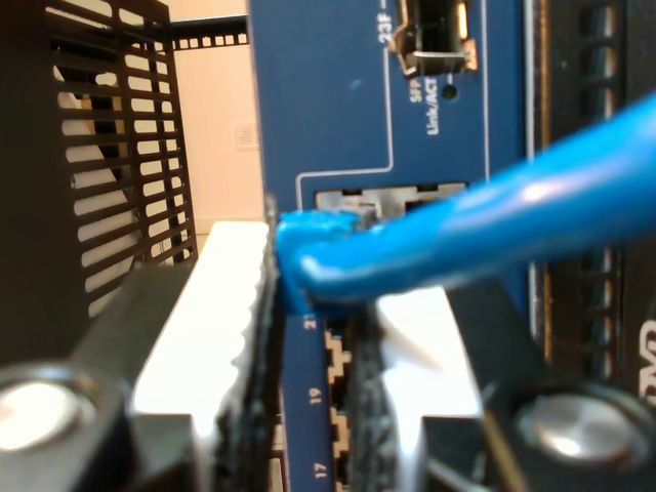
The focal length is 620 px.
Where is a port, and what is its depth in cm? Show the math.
Location: (434, 43)
Endpoints: (392, 40), (468, 32)
Size in pixels = sqrt((468 - 392)^2 + (40 - 32)^2) = 76 px
Real size ≈ 1.2 cm
Depth = focal length * real size / size in pixels = 620 * 1.2 / 76 = 9.8 cm
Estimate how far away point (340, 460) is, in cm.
12.2
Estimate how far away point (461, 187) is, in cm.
10.4
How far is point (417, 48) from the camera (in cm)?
10.0
